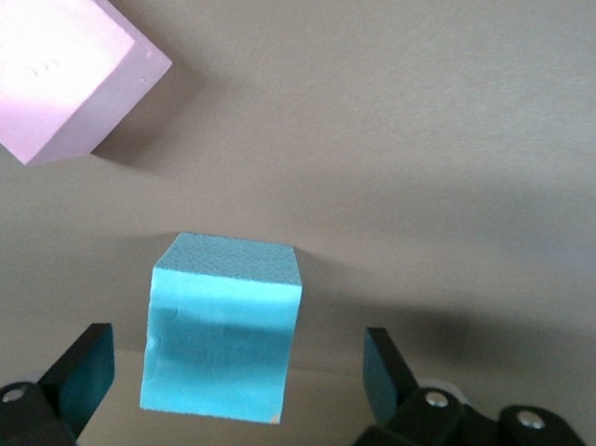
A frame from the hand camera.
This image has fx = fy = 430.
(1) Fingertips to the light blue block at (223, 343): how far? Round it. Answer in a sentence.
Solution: I estimate 1 cm.
